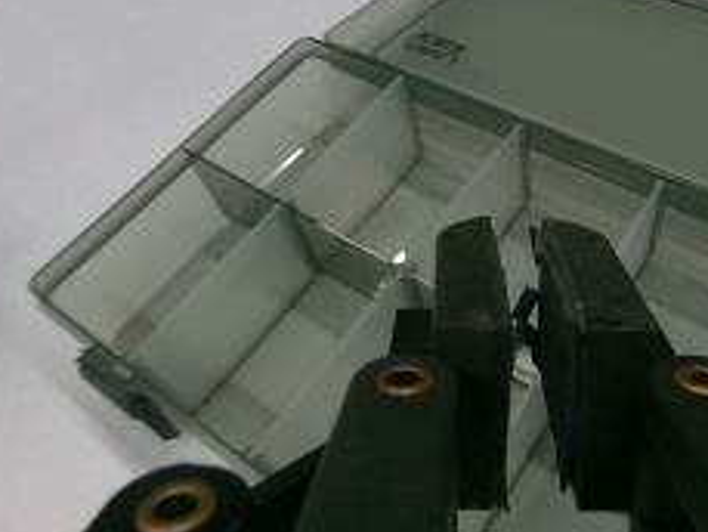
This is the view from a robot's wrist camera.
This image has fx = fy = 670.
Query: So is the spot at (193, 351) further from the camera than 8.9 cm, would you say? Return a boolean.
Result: true
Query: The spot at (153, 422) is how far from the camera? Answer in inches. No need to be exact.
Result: 8 in
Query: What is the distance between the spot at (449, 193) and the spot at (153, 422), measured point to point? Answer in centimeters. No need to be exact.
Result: 13 cm
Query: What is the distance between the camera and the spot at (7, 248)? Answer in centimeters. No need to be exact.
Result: 29 cm
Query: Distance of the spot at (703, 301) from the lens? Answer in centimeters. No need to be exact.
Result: 20 cm
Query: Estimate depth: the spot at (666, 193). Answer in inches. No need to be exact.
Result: 7 in
